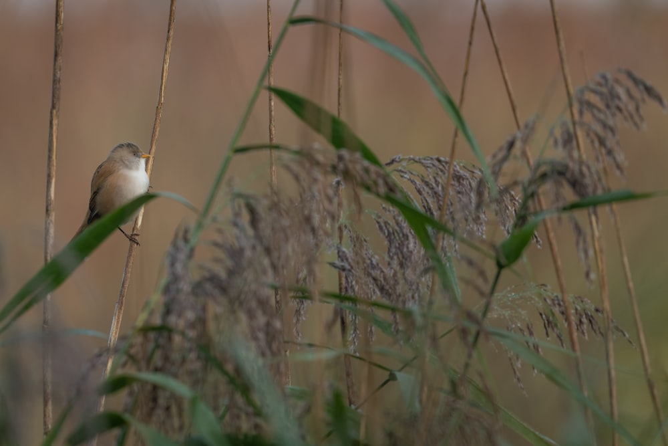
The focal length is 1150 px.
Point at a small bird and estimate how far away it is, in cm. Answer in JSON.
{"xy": [117, 184], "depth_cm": 107.1}
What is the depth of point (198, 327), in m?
0.60
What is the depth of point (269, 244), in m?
0.60
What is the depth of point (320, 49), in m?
0.66
